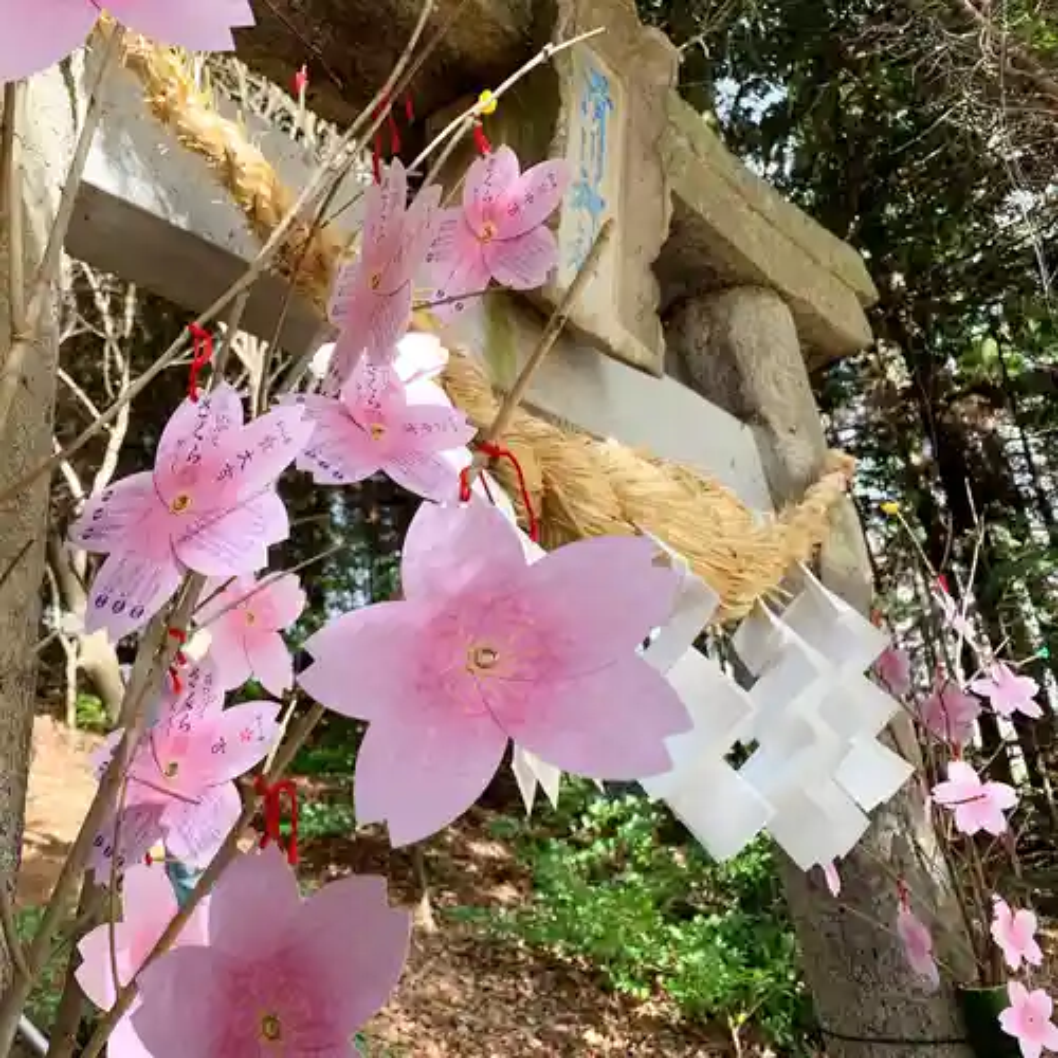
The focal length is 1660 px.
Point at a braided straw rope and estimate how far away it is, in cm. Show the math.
Position in the image: (538, 443)
Opposite edges: (125, 62), (773, 589)
Span in the image = √((773 − 125)² + (589 − 62)²) = 835 px
True span ≈ 130.0 cm
Depth = focal length × true span ÷ span in the image = 1660 × 130.0 ÷ 835 = 258.4 cm
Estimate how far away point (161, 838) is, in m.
1.742
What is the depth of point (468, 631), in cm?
151.1
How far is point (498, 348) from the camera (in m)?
2.907
